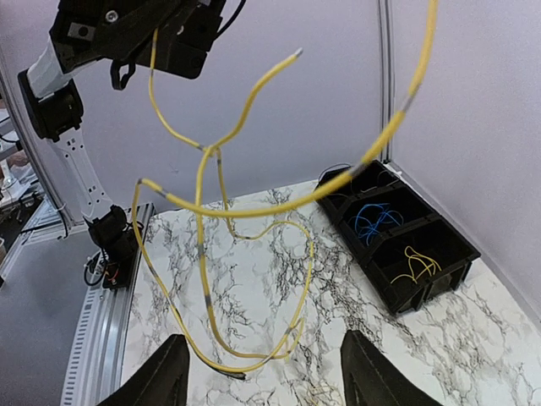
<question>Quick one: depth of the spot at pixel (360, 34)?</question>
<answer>Roughly 66.0 centimetres.</answer>
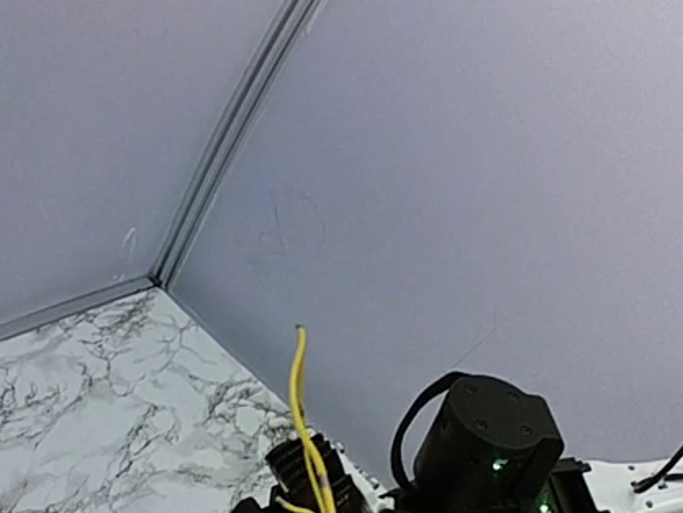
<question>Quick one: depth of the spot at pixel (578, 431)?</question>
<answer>Roughly 65.3 centimetres.</answer>
